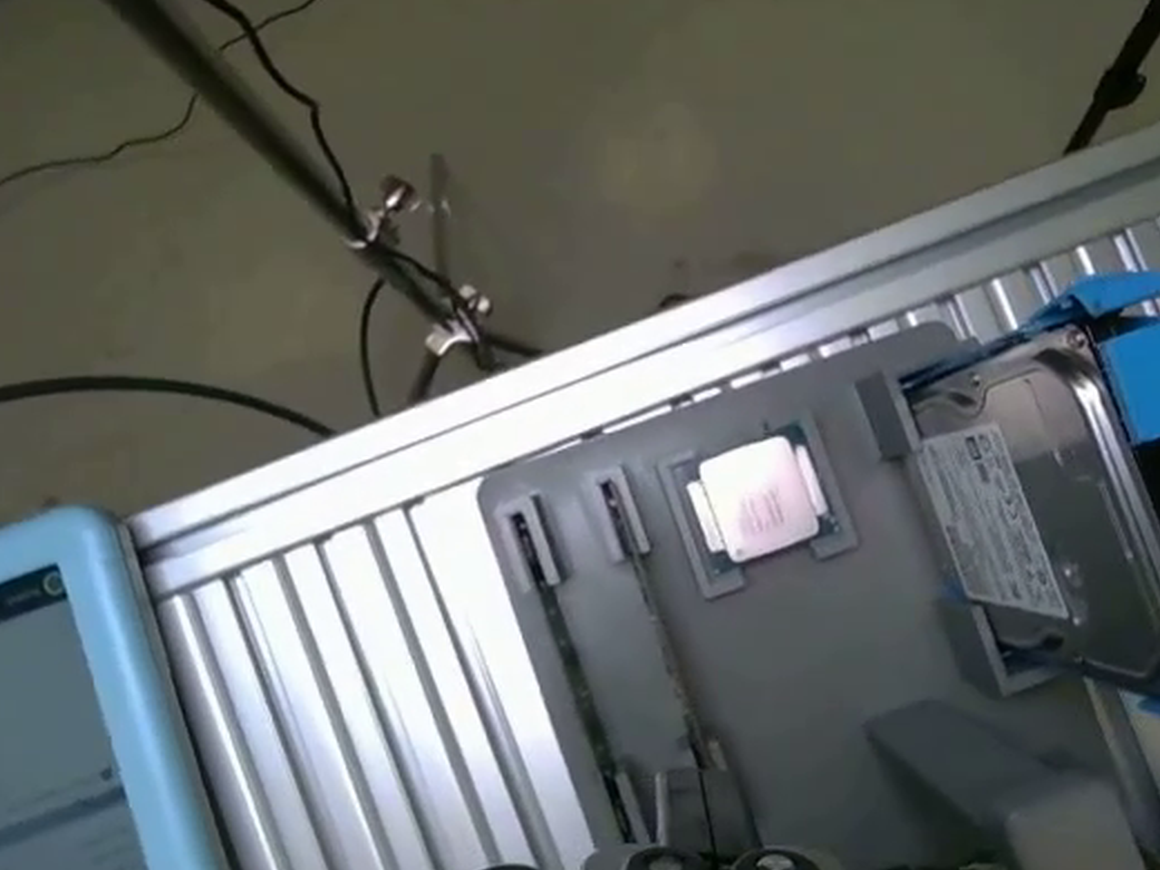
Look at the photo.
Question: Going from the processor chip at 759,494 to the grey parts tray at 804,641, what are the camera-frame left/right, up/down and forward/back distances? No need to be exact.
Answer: right 2 centimetres; down 6 centimetres; forward 1 centimetre

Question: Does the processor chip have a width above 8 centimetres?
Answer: no

